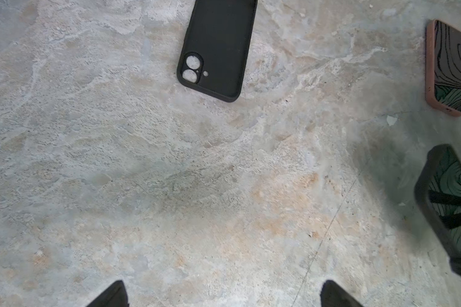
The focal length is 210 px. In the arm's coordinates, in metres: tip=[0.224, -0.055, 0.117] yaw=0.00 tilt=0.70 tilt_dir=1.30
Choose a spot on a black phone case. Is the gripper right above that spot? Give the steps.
Black phone case: at (217, 40)
Spot straight below the gripper: (195, 253)
Gap right in the picture ≈ 0.021 m
Gap up in the picture ≈ 0.228 m
Picture right, in the arm's axes = (cos(yaw), sin(yaw)) = (cos(0.00), sin(0.00)) = (1.000, 0.000)
Picture up, in the arm's axes = (-sin(yaw), cos(yaw)) = (0.000, 1.000)
Move = gap right × picture right + gap up × picture up = 0.021 × (1.000, 0.000) + 0.228 × (0.000, 1.000) = (0.021, 0.228) m
Target = tip + move = (0.224, -0.055) + (0.021, 0.228) = (0.245, 0.173) m
Distance to move = √(0.021² + 0.228²) = 0.229 m
Lined up (within 0.02 m)? 0.229 ≥ 0.02, so no
